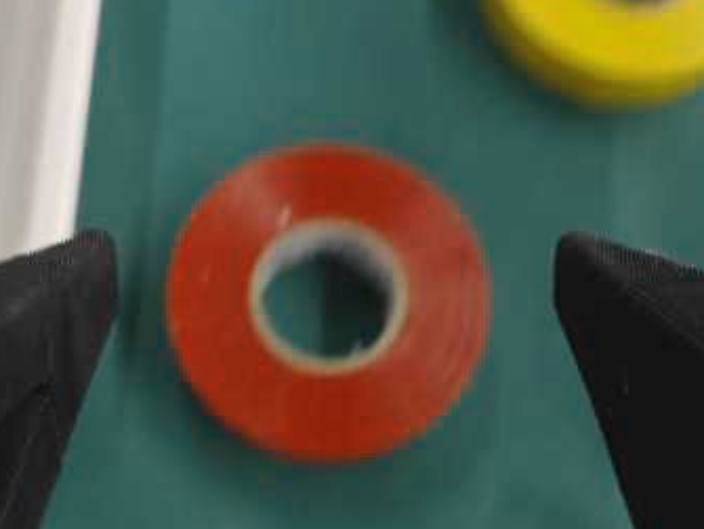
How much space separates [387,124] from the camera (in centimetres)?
33.9

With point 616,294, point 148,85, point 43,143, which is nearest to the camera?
point 616,294

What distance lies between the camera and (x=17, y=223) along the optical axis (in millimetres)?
284

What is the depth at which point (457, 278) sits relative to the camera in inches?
12.06

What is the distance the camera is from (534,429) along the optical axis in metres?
0.32

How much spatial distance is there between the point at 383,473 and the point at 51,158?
10.4 centimetres

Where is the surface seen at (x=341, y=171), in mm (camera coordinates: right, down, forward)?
(-2, -22, 310)

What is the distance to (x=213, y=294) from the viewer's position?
0.30m

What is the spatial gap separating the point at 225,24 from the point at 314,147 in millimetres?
52

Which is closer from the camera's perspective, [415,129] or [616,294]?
[616,294]

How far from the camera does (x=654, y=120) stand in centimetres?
35.1

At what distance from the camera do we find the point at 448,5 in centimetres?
35.4

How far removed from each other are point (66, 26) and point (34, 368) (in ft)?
0.56

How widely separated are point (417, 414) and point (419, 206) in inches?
1.91

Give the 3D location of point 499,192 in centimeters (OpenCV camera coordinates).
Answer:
(3.7, -1.8, 33.7)

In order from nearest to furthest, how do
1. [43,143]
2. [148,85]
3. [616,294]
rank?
[616,294]
[43,143]
[148,85]

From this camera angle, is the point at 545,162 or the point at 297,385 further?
the point at 545,162

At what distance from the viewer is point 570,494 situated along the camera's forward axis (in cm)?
31.5

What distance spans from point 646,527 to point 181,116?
216 millimetres

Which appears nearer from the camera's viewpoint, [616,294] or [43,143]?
[616,294]

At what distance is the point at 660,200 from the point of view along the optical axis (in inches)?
13.52

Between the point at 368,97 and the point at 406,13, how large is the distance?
27 mm

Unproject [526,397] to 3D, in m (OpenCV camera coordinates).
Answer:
(0.041, 0.032, 0.321)
